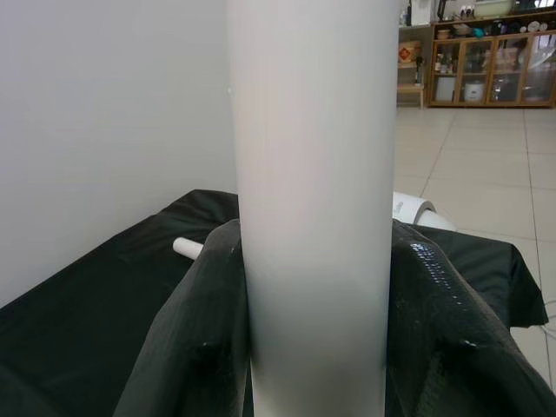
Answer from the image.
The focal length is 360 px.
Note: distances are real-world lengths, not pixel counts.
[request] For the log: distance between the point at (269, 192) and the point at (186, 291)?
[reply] 1 in.
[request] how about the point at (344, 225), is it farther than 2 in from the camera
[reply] Yes.
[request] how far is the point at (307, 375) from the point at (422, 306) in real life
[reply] 1 in.
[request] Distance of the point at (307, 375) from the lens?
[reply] 3 in.
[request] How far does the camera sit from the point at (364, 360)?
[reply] 3 in.
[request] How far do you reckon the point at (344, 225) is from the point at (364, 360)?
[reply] 1 in.
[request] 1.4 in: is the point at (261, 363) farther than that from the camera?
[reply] Yes.
